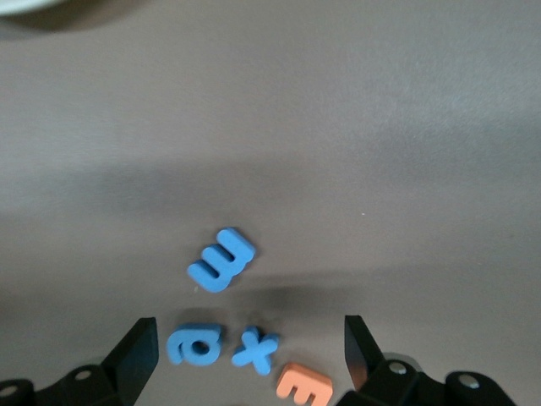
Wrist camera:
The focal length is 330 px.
1. how far in front of the tool tip is the blue holed letter at 194,342, along the approach
Use a full sentence.
The along-axis distance from the fingertips to the blue holed letter at 194,342 works out to 3.4 cm.
2. Does the end effector need a leftward or rightward shift to align with the blue holed letter at 194,342? Use a full sentence.
The blue holed letter at 194,342 lies to the gripper's left.
